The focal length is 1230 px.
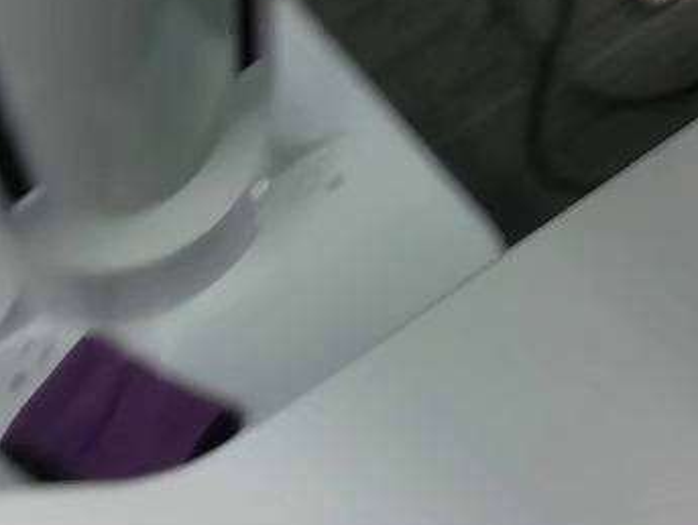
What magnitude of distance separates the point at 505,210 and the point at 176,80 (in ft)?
1.837

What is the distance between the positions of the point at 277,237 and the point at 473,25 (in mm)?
487

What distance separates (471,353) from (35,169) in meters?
0.422

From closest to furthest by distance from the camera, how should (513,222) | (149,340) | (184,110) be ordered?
(184,110) < (149,340) < (513,222)

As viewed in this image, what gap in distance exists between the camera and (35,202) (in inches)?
26.65

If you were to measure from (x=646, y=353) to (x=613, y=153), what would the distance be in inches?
37.41

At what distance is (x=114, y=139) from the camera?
2.229 ft

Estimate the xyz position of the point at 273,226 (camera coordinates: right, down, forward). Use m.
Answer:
(-0.053, -0.025, 0.864)

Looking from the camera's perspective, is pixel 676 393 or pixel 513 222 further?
pixel 513 222

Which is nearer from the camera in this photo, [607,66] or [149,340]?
[149,340]

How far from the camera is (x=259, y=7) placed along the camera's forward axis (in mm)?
668

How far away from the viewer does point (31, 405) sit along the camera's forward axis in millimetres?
770

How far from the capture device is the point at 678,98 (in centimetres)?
124.5

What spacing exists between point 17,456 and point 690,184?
1.843ft

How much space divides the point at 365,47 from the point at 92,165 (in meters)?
0.597

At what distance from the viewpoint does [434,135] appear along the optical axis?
47.23 inches

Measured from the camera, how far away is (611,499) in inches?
10.90

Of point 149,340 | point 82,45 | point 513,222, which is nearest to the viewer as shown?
point 82,45

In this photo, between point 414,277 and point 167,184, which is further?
point 414,277

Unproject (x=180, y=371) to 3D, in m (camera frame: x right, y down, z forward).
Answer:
(-0.113, 0.073, 0.822)

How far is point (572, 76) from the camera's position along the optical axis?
124.4 centimetres

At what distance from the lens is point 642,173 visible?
0.312 metres

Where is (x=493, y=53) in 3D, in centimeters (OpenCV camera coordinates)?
(14.6, -21.1, 124.6)
